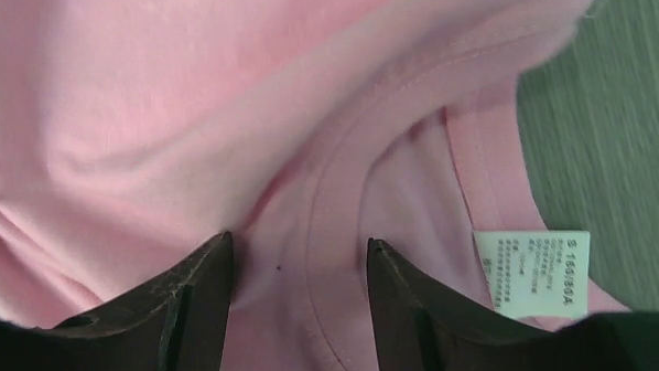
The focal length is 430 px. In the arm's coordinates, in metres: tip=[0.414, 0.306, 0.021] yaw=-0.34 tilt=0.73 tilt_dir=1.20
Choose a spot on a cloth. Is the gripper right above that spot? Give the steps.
Cloth: at (298, 92)
Where the gripper would land: (300, 248)
Offset right in the image ≈ 0.000 m
Offset up in the image ≈ 0.052 m
Image right, in the arm's axes = (cos(yaw), sin(yaw)) = (cos(-0.34), sin(-0.34)) = (0.943, -0.333)
Image up, in the arm's axes = (-sin(yaw), cos(yaw)) = (0.333, 0.943)
Move = offset right × image right + offset up × image up = 0.000 × (0.943, -0.333) + 0.052 × (0.333, 0.943) = (0.017, 0.049) m
Target = tip + move = (0.414, 0.306) + (0.017, 0.049) = (0.431, 0.355) m
Distance to move = √(0.017² + 0.049²) = 0.052 m
Lined up (within 0.02 m)? 0.052 ≥ 0.02, so no
